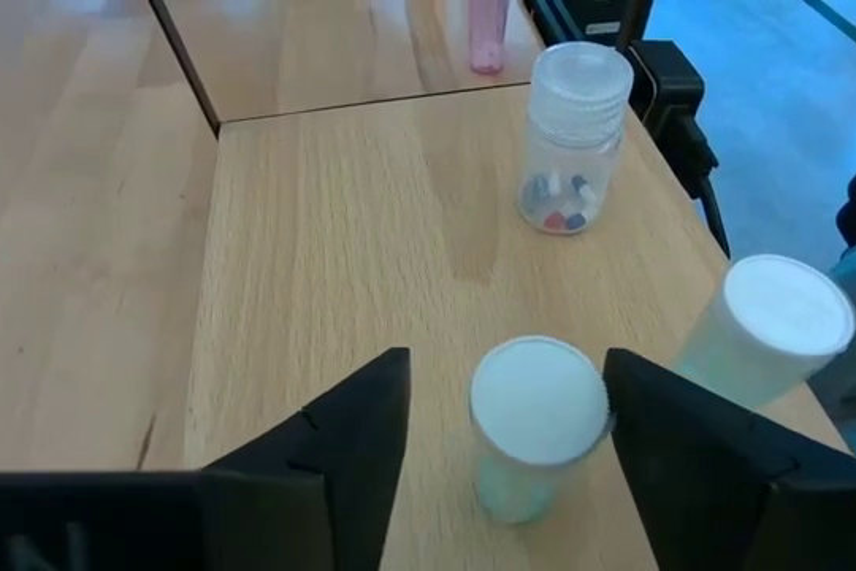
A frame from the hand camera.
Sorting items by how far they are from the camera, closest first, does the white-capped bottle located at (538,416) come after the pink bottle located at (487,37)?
No
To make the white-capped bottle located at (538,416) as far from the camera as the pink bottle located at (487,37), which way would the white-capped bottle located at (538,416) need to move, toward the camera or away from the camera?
Away from the camera
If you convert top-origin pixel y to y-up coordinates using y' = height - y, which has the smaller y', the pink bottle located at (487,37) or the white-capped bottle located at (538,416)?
The white-capped bottle
